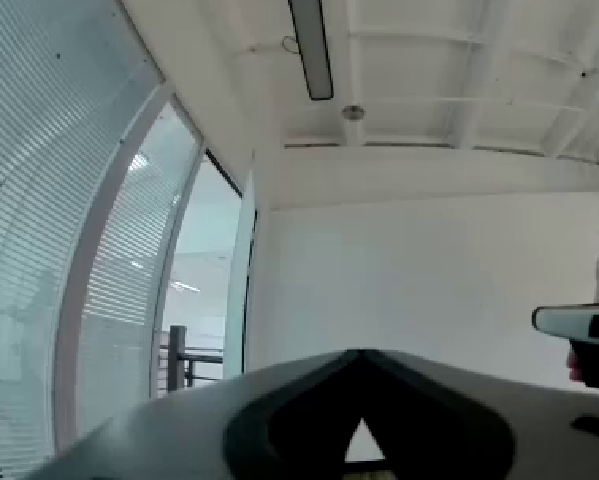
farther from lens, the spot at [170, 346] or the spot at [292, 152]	spot at [292, 152]
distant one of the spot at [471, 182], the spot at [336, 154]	spot at [336, 154]
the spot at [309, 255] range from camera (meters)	2.35
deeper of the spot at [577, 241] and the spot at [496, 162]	spot at [496, 162]
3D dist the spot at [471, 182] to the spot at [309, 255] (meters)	2.12
